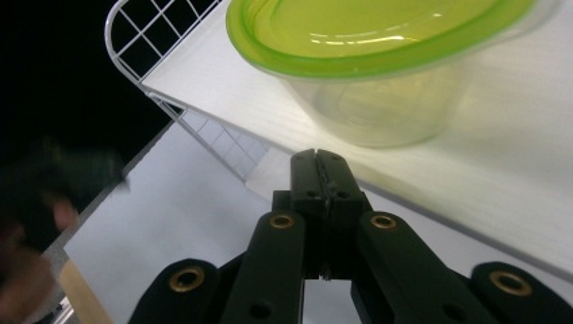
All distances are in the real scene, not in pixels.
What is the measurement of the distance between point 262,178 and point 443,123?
0.270 meters

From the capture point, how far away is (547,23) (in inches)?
5.17

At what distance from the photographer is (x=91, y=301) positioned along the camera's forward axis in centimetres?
40.4

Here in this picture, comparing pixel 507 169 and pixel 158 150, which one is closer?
pixel 507 169

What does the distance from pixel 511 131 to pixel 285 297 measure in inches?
4.74

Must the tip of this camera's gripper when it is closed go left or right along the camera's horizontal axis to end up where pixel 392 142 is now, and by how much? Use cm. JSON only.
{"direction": "right", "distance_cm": 3.9}

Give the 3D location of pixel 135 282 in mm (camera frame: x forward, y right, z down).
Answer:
(385, -197, 159)

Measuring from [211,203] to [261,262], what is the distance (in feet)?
1.185

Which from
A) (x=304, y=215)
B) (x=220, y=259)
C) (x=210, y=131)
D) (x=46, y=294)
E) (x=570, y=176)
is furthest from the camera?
(x=210, y=131)

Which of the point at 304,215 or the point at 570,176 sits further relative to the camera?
the point at 570,176

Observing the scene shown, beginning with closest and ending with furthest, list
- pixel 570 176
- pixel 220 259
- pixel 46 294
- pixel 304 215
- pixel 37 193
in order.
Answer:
pixel 304 215
pixel 570 176
pixel 37 193
pixel 46 294
pixel 220 259

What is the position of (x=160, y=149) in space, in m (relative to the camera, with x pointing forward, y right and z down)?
(0.507, -0.217, -0.024)

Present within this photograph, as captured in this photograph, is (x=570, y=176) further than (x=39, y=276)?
No

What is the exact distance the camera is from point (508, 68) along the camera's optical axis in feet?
0.402

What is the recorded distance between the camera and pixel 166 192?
449 mm

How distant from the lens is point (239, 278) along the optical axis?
5.5 centimetres

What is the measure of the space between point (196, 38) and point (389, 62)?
8.74 inches

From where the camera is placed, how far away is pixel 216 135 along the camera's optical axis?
47.1cm

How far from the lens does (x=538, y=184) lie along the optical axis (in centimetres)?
10.5

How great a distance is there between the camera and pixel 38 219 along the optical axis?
0.617ft

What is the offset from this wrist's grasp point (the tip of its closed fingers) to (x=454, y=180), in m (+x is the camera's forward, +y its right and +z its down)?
(0.004, 0.058, -0.001)

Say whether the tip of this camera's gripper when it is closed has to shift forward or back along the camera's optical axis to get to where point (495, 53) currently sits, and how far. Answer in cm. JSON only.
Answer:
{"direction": "forward", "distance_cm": 2.1}

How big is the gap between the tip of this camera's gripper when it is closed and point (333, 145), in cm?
3.8

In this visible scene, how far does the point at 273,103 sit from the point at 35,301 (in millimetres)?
209

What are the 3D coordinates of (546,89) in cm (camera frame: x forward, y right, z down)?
(11.6, 10.4, -2.9)

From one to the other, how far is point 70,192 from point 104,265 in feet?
0.957

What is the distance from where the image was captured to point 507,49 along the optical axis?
13.2 cm
